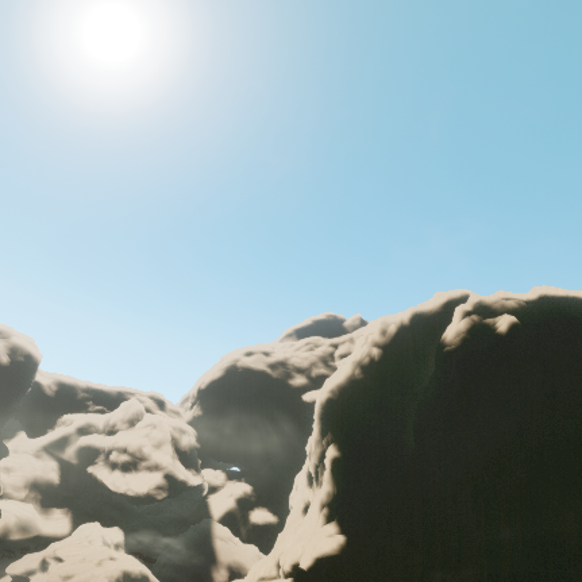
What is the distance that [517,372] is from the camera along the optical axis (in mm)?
30308

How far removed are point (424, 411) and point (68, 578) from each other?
5245 cm

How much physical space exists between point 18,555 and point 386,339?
71584mm

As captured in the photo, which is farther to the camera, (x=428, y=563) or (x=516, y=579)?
(x=428, y=563)

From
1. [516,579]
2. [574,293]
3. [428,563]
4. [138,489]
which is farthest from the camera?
[138,489]

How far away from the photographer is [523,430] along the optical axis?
30579mm

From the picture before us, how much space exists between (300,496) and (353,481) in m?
13.8

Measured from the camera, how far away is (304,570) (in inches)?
1209

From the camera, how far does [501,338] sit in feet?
102

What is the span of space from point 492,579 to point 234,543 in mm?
61590

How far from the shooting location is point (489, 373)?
30.0 metres

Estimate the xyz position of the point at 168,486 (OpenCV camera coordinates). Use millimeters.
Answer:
(-22693, 35333, 78165)

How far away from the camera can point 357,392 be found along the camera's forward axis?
116 ft

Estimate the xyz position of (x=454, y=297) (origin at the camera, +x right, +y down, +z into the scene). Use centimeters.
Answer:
(1239, 42, 3542)

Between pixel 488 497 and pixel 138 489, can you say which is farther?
pixel 138 489

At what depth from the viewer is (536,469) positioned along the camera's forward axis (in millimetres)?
30123

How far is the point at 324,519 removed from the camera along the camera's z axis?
33.4 meters

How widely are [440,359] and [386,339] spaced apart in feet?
15.1

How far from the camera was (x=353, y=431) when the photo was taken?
112 ft

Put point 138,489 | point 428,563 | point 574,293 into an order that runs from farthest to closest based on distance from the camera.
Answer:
point 138,489 > point 574,293 > point 428,563

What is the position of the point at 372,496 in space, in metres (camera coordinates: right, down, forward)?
(5.50, 14.55, 32.63)

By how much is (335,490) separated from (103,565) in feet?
145
